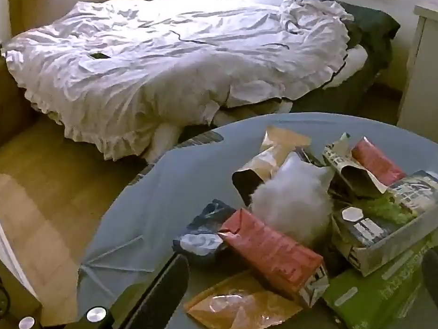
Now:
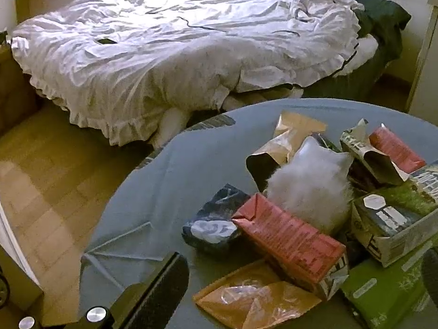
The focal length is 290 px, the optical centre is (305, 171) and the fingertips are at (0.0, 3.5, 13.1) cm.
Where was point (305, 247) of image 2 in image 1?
[285, 258]
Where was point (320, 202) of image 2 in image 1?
[300, 216]
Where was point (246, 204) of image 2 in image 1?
[231, 218]
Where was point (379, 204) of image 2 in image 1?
[357, 216]
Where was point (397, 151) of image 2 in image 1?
[378, 164]
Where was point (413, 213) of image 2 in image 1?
[390, 224]
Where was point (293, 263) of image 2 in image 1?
[274, 274]
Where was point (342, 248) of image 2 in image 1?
[319, 259]
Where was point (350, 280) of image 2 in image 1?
[331, 289]
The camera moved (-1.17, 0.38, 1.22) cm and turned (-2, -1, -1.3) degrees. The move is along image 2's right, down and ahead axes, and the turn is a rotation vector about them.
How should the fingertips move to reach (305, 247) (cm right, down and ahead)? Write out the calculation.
Match in image 1: (285, 258)
Lens distortion: small
Corrected for the turn = (285, 258) rotated by (2, 1, 1.3) degrees = (288, 247)
Shift in x = 288 − 305 = -17 px
Pixels from centre = 288 − 305 = -17 px
Depth = (focal length × move right − pixels from centre × move ahead) / shift = (290 × (-1.17) − (-17) × 1.22) / (-17) = (-339.3 − (-20.74)) / (-17) = -318.56 / (-17) = 18.7 cm
Right of the camera = (x − centre x) × depth / focal length = (305 − 305) × 18.7 / 290 = 0.0 cm
Down from the camera = (y − centre y) × depth / focal length = (247 − 171) × 18.7 / 290 = 4.9 cm
Offset = (right, down, depth) − fingertips = (0.0, 4.9, 18.7) − (0.0, 3.5, 13.1) = (0.0, 1.4, 5.6) cm
Would closing now pinch that exact spot? no
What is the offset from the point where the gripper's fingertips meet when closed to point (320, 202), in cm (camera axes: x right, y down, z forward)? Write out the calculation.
Match in image 1: (300, 216)
Lens distortion: small
Corrected for the turn = (300, 216) rotated by (2, 1, 1.3) degrees = (304, 206)
Shift in x = 304 − 320 = -16 px
Pixels from centre = 304 − 305 = -1 px
Depth = (focal length × move right − pixels from centre × move ahead) / shift = (290 × (-1.17) − (-1) × 1.22) / (-16) = (-339.3 − (-1.22)) / (-16) = -338.08 / (-16) = 21.1 cm
Right of the camera = (x − centre x) × depth / focal length = (320 − 305) × 21.1 / 290 = 1.1 cm
Down from the camera = (y − centre y) × depth / focal length = (202 − 171) × 21.1 / 290 = 2.3 cm
Offset = (right, down, depth) − fingertips = (1.1, 2.3, 21.1) − (0.0, 3.5, 13.1) = (1.1, -1.2, 8.0) cm
Would closing now pinch that exact spot? no
